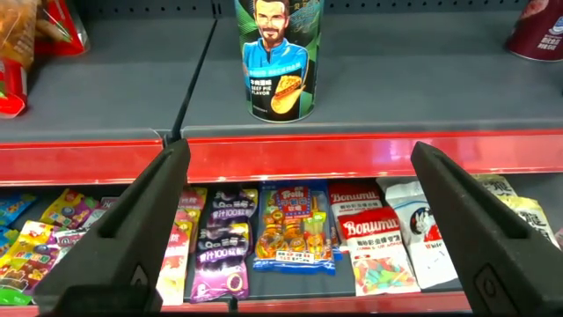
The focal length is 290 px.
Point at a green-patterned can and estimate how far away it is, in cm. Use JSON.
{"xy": [278, 22], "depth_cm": 18.9}
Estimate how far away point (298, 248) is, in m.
0.570
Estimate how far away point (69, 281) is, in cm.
6.3
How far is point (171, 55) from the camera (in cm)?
33.9
